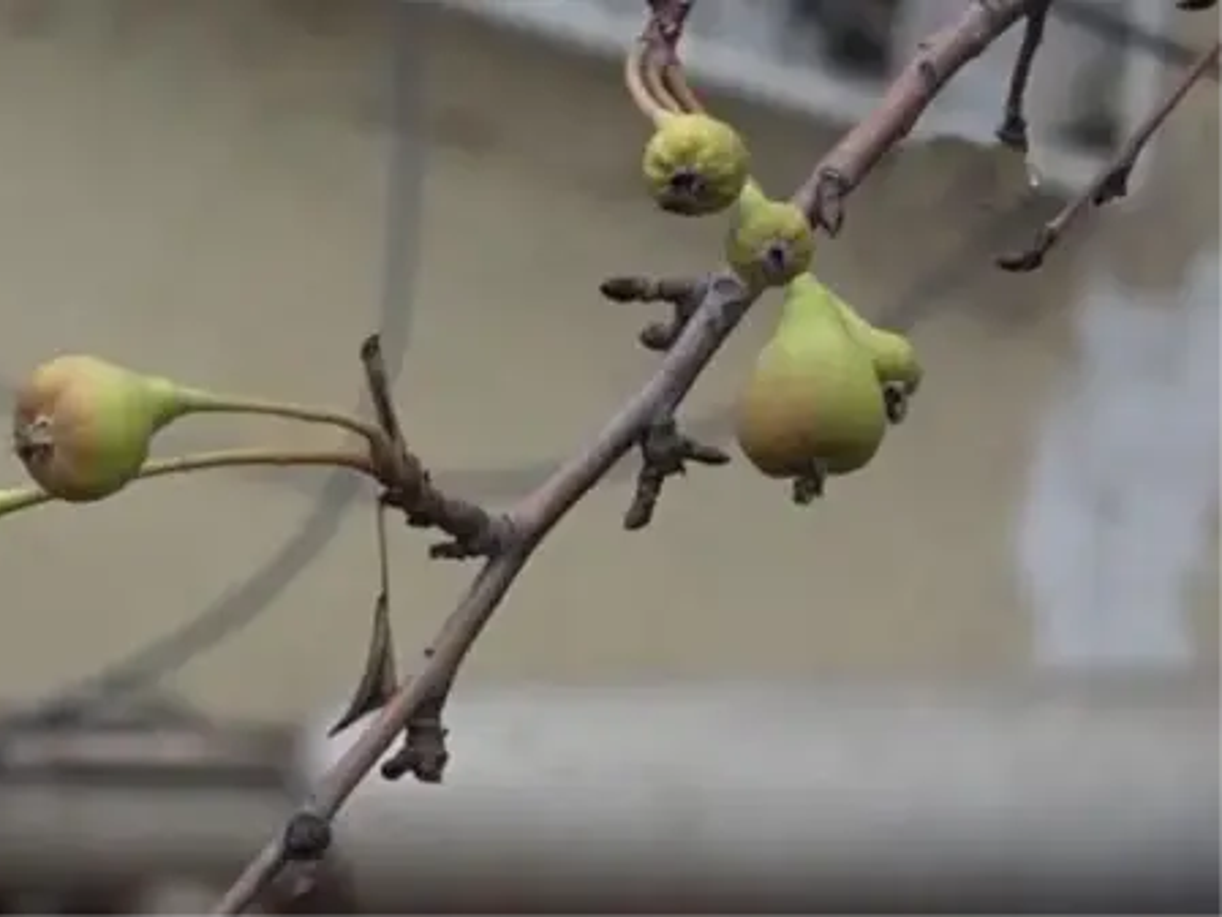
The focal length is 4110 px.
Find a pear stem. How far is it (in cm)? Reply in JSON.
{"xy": [259, 461], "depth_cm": 71.7}
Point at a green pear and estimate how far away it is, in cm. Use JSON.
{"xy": [121, 423], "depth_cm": 71.5}
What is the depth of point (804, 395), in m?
0.715
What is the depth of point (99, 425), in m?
0.711
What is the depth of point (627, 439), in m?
0.732
